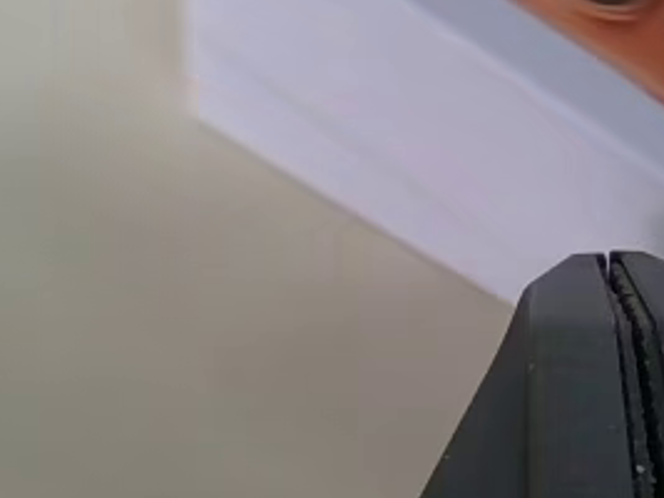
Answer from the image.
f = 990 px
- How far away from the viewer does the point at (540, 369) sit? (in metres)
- 0.070 m from the camera.
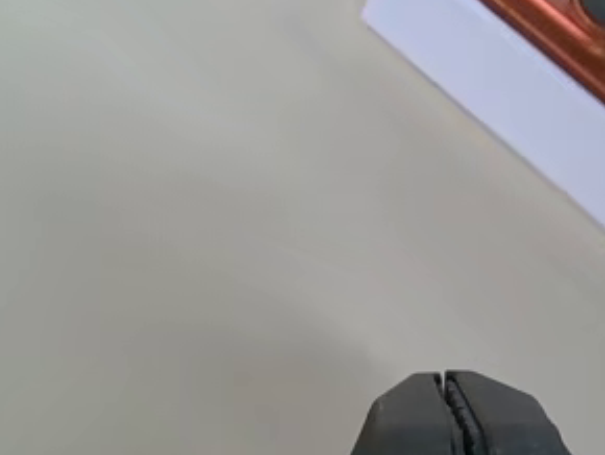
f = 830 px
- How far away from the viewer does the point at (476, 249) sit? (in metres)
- 0.142 m from the camera.
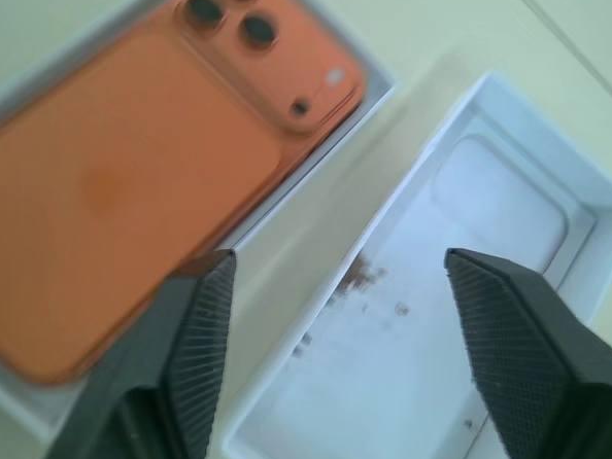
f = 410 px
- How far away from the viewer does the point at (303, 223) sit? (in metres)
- 0.192 m from the camera.
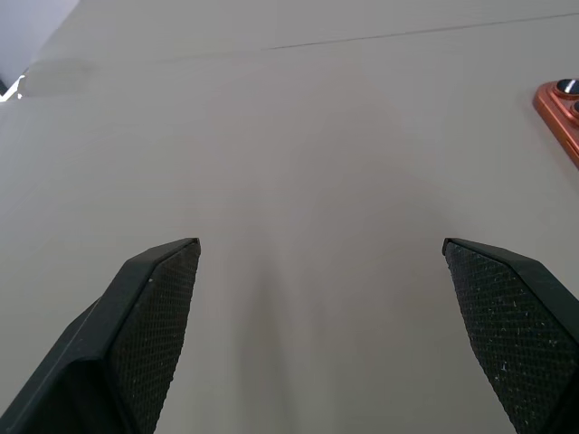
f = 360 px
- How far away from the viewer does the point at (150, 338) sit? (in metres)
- 0.067 m from the camera.
